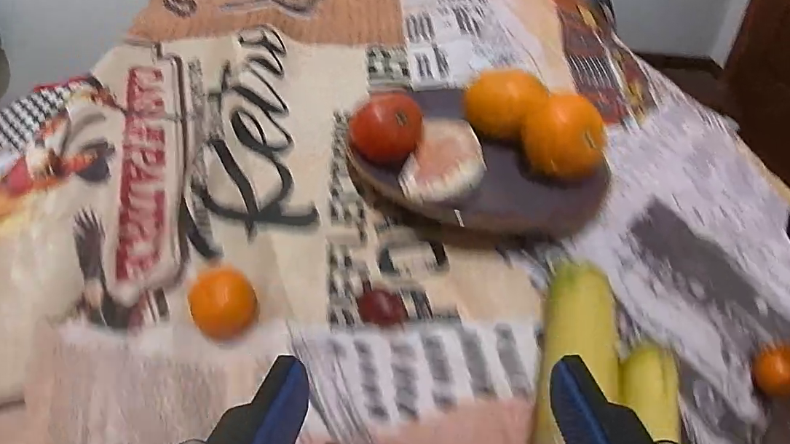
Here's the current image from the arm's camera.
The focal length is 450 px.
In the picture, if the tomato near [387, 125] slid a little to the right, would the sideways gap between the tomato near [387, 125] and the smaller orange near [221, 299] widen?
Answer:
yes
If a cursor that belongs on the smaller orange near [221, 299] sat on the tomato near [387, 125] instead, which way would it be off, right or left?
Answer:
right
